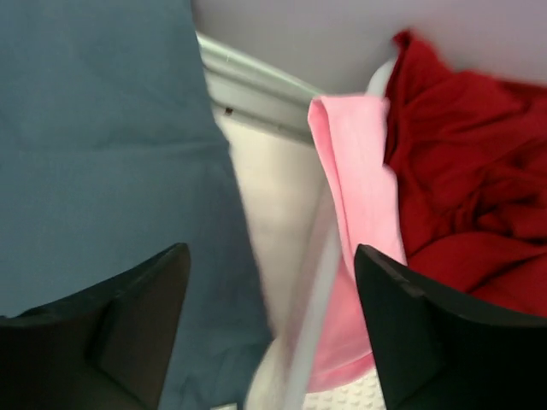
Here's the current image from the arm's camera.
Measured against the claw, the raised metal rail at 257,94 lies left.
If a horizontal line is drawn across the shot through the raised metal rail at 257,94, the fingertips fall below it.
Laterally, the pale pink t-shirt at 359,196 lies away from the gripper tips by 5.6 cm to the right.
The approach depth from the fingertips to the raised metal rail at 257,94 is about 21.0 cm.
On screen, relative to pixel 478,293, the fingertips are higher.
